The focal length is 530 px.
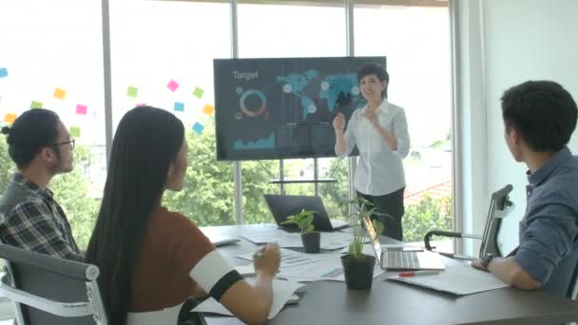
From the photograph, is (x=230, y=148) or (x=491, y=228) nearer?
(x=491, y=228)

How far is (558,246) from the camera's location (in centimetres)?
146

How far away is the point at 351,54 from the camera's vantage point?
472cm

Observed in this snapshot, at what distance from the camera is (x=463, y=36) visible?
4.97m

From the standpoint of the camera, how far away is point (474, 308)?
1315 millimetres

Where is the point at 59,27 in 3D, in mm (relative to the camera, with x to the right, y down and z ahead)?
(-1760, -1039, 4094)

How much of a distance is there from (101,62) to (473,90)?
3243 mm

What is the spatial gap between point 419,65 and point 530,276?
3.77 m

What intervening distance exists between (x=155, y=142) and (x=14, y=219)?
0.69 metres

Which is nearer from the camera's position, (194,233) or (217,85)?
(194,233)

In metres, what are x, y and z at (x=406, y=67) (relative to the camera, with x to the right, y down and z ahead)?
(1.08, -0.87, 4.93)

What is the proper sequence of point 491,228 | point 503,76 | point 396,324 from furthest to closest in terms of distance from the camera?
1. point 503,76
2. point 491,228
3. point 396,324

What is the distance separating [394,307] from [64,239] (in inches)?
43.9

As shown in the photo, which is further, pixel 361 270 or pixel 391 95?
pixel 391 95

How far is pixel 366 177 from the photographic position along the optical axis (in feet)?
12.0

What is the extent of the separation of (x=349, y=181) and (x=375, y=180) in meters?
1.21

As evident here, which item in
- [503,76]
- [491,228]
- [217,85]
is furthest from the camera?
[503,76]

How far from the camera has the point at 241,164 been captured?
4535 mm

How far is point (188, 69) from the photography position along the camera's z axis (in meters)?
4.34

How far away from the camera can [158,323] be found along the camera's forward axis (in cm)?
134

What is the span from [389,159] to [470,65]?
6.05 feet

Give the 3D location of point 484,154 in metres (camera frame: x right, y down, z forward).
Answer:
(1.79, -0.07, 4.89)

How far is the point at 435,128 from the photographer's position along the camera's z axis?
5.06 metres
